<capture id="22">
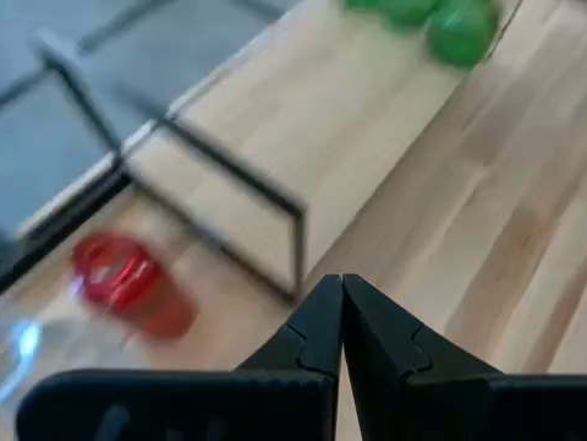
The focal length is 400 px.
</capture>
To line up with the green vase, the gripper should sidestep right.
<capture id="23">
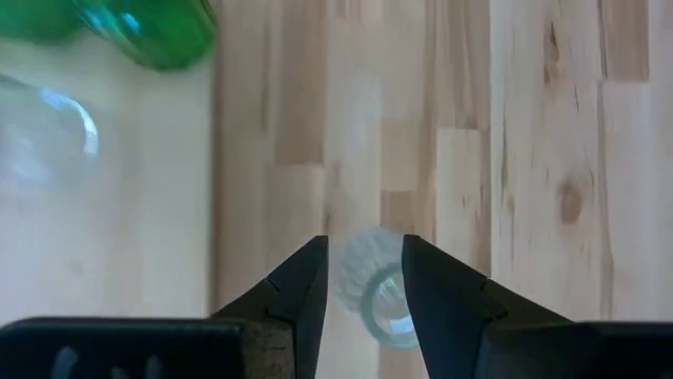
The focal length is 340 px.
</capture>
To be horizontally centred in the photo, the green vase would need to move right.
